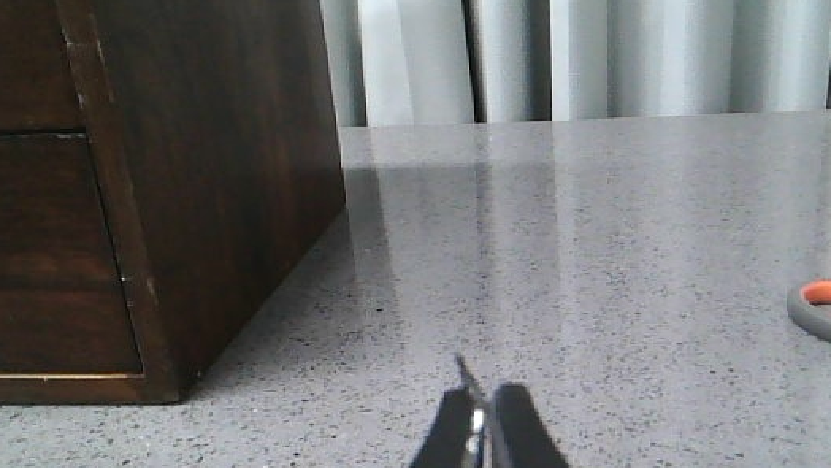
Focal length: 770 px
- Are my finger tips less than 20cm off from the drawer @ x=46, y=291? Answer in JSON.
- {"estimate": false}
